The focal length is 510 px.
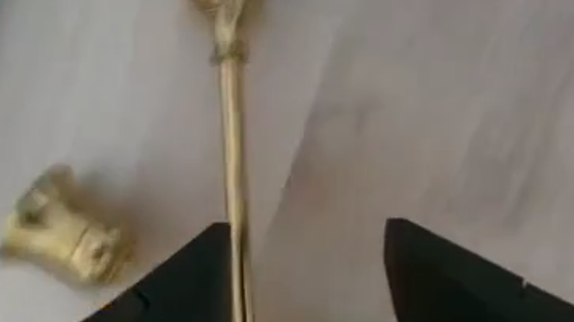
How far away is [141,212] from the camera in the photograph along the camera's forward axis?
160 millimetres

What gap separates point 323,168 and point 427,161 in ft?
0.109

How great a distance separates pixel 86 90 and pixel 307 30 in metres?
0.073

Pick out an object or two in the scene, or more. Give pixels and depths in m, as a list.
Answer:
- tall candle stick holder (228,97): 0.154 m

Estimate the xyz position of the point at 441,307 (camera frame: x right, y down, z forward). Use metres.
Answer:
(0.024, 0.023, 0.081)

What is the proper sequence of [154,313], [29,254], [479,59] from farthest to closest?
[479,59]
[29,254]
[154,313]

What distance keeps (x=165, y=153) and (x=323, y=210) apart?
53mm

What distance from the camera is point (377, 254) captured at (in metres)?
0.165

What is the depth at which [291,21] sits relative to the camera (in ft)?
0.528

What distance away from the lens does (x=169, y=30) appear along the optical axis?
160 mm

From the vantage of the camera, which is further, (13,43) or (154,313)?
(13,43)

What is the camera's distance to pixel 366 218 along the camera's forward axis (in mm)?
165

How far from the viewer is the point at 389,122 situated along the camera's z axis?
0.164m

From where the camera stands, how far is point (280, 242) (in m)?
0.163

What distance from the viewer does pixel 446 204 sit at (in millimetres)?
166

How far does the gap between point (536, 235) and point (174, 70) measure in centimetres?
12.6

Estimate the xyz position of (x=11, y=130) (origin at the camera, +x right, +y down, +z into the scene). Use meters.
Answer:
(-0.089, -0.010, 0.160)

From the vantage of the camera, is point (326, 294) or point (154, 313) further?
point (326, 294)
